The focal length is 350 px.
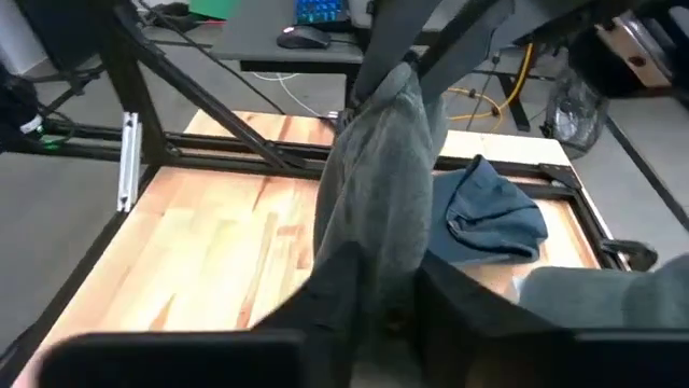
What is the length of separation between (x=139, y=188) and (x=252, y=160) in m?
0.19

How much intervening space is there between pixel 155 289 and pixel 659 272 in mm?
524

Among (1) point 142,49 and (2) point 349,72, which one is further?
(2) point 349,72

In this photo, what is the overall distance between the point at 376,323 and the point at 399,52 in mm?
82

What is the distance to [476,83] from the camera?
264.4 centimetres

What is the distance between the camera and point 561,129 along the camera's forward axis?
69.38 inches

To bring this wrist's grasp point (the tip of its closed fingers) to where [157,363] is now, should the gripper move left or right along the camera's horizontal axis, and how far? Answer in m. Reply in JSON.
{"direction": "left", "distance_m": 0.030}

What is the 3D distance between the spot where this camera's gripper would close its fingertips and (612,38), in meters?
0.13

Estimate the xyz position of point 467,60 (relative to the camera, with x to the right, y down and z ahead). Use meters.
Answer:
(0.038, -0.043, 0.113)

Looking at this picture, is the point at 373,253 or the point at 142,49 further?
the point at 142,49

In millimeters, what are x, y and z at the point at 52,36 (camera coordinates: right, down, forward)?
(-1889, -992, 2174)

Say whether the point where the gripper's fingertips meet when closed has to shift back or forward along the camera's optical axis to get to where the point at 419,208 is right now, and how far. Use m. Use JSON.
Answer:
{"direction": "back", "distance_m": 0.019}

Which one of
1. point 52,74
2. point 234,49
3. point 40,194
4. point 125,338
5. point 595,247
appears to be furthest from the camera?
point 52,74

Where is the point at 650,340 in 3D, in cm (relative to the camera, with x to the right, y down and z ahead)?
(3.0, 1.5, 3.5)

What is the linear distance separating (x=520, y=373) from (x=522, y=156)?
709 mm

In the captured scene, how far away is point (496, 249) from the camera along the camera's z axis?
48.4 cm

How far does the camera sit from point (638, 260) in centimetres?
49.9

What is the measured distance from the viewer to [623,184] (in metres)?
1.91

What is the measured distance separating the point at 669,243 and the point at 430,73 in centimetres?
213.3

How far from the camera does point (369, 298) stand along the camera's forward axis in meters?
0.09

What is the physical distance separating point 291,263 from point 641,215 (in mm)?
2002

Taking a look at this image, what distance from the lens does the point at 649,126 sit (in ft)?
7.68

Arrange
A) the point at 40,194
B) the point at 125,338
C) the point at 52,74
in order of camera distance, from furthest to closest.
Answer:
the point at 52,74, the point at 40,194, the point at 125,338

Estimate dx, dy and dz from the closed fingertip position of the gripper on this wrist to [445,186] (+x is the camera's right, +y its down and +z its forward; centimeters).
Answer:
(14.0, -2.9, 45.0)

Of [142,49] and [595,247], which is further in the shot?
[595,247]

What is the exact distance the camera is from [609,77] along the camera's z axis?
153mm

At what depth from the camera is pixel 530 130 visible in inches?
85.34
